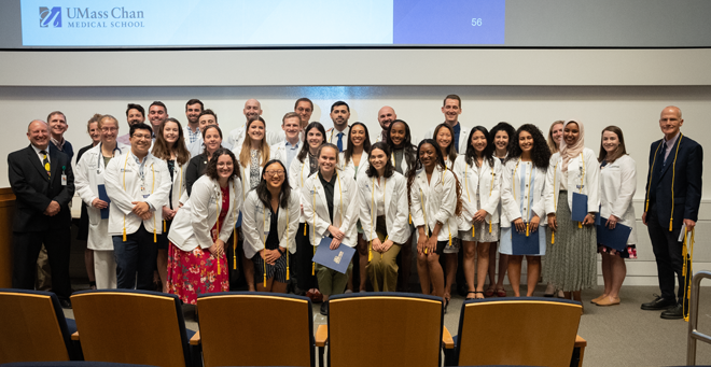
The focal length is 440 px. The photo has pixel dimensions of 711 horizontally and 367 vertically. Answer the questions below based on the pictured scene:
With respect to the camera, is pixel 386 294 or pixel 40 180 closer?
pixel 386 294

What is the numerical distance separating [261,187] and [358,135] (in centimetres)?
96

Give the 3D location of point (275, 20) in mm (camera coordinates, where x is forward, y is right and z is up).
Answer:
(4910, -890, 1804)

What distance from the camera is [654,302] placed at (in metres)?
4.04

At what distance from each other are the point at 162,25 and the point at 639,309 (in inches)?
222

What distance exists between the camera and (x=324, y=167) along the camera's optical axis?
3496mm

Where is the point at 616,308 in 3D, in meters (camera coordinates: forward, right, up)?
(4.06, 2.39, -1.15)

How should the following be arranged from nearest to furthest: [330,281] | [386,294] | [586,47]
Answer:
[386,294] → [330,281] → [586,47]

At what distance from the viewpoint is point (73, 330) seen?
6.90 ft

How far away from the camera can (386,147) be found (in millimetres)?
3666

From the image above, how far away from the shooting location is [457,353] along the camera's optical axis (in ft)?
5.67

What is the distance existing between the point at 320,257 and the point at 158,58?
316 centimetres

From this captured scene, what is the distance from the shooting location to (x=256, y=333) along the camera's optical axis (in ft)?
5.57

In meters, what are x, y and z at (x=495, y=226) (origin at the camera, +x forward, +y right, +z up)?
(3.92, 1.24, -0.38)

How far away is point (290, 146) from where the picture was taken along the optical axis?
422 centimetres

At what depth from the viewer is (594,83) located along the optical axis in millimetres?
4926

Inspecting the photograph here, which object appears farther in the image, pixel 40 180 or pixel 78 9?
pixel 78 9

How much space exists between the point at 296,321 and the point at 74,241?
14.2 ft

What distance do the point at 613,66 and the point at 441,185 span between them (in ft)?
9.20

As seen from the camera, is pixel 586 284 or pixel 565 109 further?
pixel 565 109

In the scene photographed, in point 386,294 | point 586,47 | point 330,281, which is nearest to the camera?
point 386,294

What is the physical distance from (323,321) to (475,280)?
198cm

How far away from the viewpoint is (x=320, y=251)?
3523 millimetres
